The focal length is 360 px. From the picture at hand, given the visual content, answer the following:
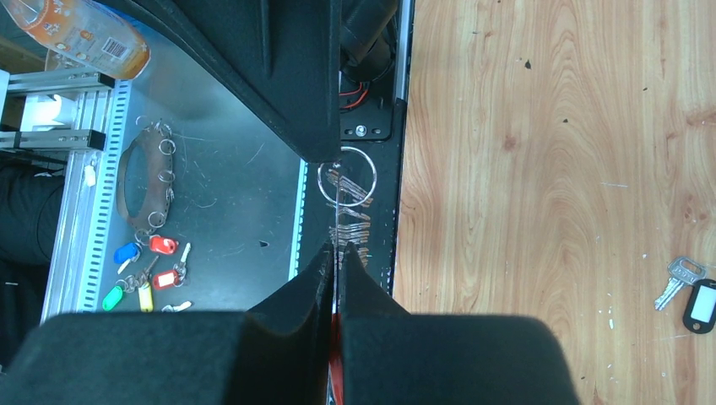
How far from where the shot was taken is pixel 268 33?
0.115m

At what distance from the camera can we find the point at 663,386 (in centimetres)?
31.8

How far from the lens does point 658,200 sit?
0.337 meters

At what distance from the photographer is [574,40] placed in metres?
0.379

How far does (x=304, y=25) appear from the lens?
12.0 centimetres

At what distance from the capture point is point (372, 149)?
439 millimetres

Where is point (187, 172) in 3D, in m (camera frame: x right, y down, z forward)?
(-0.247, -0.041, 0.533)

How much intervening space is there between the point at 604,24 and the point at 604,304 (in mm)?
283

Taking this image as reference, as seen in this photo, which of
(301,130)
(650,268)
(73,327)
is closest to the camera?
(73,327)

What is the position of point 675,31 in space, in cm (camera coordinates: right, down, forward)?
(31.1, -16.4, 35.0)

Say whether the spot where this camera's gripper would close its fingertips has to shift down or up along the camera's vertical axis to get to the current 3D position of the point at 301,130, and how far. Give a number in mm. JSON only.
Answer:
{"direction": "up", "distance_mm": 43}

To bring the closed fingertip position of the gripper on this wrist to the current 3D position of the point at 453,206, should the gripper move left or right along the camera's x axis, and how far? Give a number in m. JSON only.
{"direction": "right", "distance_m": 0.115}

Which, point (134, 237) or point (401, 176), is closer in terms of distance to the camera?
point (401, 176)

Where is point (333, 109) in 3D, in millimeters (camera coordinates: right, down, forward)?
(-7, -32, 126)

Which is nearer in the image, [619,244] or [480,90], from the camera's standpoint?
[619,244]

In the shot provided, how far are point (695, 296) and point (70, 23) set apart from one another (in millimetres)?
766

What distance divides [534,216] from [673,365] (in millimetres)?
170

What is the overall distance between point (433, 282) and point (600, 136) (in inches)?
8.84

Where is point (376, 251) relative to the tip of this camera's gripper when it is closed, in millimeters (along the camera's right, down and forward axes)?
(31, 39, 274)

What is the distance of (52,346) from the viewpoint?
3.1cm

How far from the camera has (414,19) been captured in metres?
0.446

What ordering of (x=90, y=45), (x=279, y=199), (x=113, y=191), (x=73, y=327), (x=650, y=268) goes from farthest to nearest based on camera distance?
(x=113, y=191) → (x=90, y=45) → (x=279, y=199) → (x=650, y=268) → (x=73, y=327)

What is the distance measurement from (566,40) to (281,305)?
1.415ft

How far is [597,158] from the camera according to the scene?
1.175 feet

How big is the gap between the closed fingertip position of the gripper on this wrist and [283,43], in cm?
7.9

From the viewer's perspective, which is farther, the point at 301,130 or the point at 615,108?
the point at 615,108

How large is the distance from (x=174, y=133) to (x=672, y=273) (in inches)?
24.77
